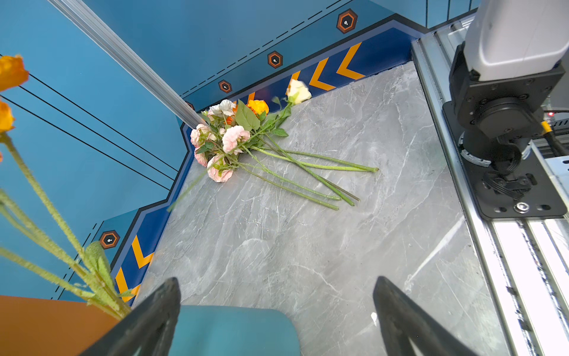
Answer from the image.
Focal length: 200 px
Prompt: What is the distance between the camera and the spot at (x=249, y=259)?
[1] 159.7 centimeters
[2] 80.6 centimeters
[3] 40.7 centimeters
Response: [3]

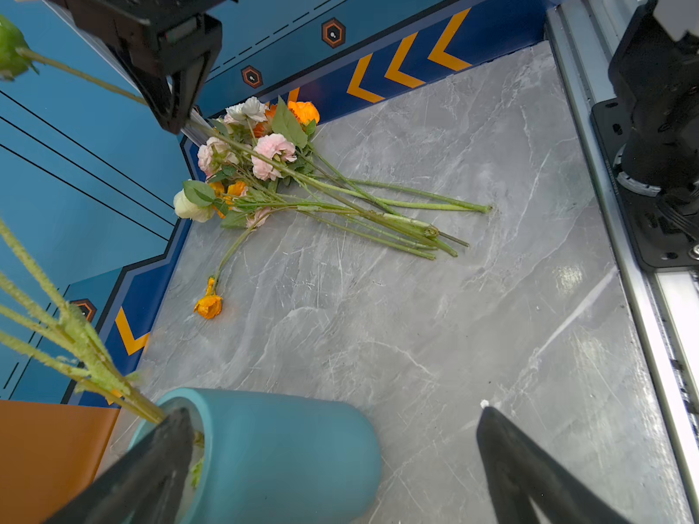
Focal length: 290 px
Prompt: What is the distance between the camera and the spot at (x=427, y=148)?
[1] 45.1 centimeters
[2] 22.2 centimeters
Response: [1]

